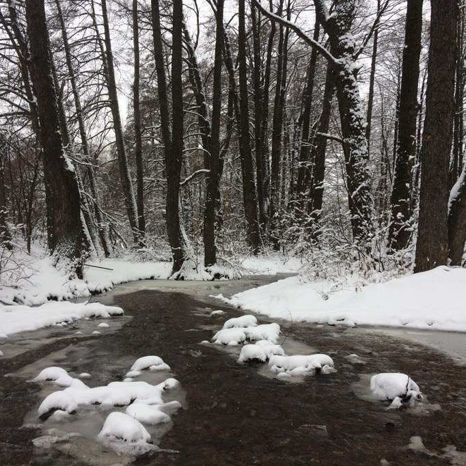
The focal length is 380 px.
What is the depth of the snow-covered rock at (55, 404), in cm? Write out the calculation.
Edges: (37, 408), (78, 403)
Physical span ≈ 29.1 cm
Span in pixels = √((78 − 37)² + (408 − 403)²) = 41 px
Distance from the camera = focal length × physical span / span in pixels = 380 × 29.1 / 41 = 269.7 cm
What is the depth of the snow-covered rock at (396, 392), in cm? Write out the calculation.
Edges: (369, 391), (421, 391)
Physical span ≈ 37.7 cm
Span in pixels = 421 − 369 = 52 px
Distance from the camera = focal length × physical span / span in pixels = 380 × 37.7 / 52 = 275.5 cm
